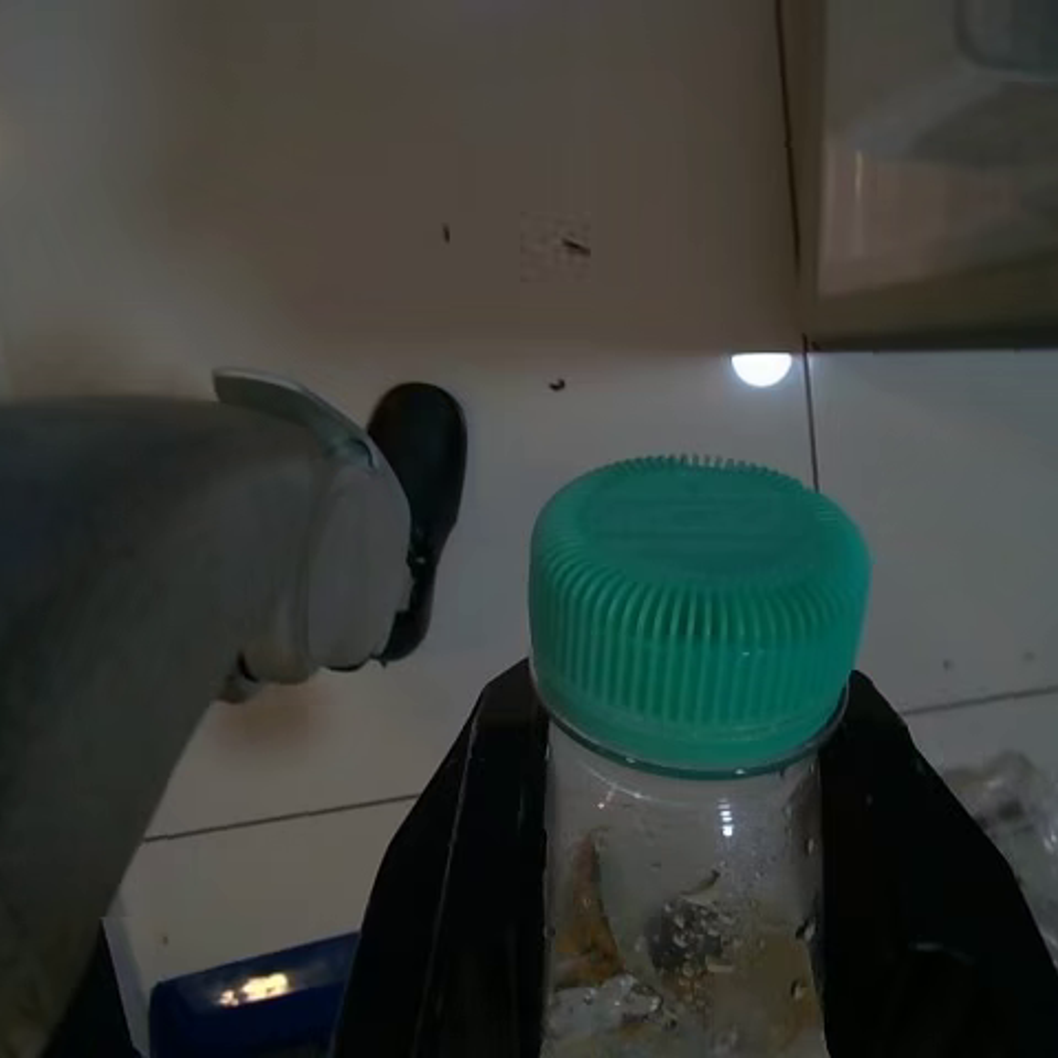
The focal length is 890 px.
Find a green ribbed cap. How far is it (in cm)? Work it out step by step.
Position in the image: (702, 585)
Edge pixels: (530, 595), (858, 634)
Size in the image = √((858 − 530)² + (634 − 595)²) = 330 px
Actual size ≈ 2.7 cm
Distance = focal length × actual size / size in the image = 890 × 2.7 / 330 = 7.3 cm
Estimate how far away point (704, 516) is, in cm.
7.6
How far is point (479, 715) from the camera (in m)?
0.084
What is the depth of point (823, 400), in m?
0.691
